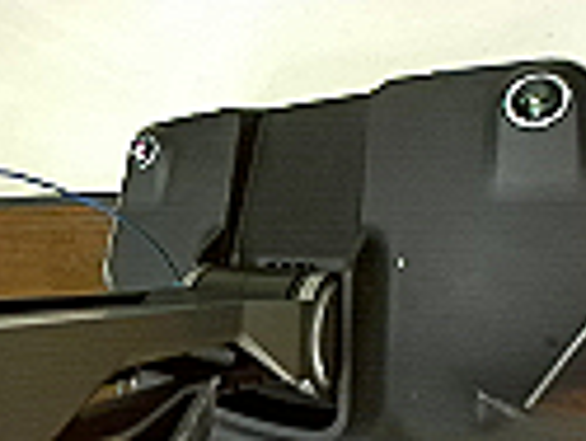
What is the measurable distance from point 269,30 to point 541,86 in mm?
652

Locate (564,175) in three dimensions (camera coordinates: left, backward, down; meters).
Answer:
(-0.259, -0.411, -0.043)

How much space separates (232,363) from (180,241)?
0.285 m

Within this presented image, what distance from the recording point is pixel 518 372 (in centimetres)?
39.5

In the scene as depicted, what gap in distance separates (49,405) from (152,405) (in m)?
0.096

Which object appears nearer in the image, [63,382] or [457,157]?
[63,382]

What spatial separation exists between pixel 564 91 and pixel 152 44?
980 millimetres

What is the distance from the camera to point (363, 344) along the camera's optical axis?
1.479 ft

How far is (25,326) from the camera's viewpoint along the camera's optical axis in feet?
0.589

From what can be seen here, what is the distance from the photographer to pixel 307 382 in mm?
398

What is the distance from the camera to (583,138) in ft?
1.342

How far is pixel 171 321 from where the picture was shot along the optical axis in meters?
0.265

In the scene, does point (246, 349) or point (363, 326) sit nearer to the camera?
point (246, 349)

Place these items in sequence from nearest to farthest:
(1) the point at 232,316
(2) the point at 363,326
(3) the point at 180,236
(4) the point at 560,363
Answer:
(1) the point at 232,316 < (4) the point at 560,363 < (2) the point at 363,326 < (3) the point at 180,236

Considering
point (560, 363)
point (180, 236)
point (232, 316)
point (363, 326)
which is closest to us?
point (232, 316)

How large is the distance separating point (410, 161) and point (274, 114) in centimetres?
24.6

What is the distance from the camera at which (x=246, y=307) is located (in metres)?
0.342

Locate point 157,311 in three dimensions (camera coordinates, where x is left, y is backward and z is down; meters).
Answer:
(0.082, -0.253, 0.055)

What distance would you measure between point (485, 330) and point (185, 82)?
877 millimetres

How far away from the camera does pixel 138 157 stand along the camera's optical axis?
0.675 metres

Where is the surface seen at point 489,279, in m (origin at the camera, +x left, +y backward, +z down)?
(-0.194, -0.423, 0.058)

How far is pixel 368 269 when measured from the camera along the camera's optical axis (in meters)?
0.465

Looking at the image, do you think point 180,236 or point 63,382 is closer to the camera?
point 63,382
